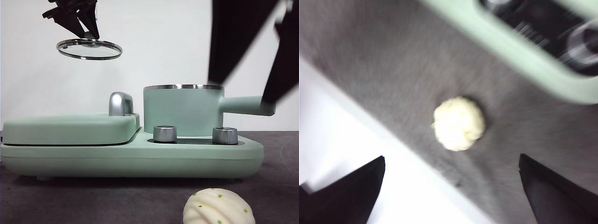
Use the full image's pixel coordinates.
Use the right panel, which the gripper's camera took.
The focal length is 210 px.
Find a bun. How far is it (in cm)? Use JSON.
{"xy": [457, 123], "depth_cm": 20.9}
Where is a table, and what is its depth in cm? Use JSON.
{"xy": [392, 70], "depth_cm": 25.6}
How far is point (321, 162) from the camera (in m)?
0.27
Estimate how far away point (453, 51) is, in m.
0.25
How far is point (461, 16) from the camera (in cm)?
19.3
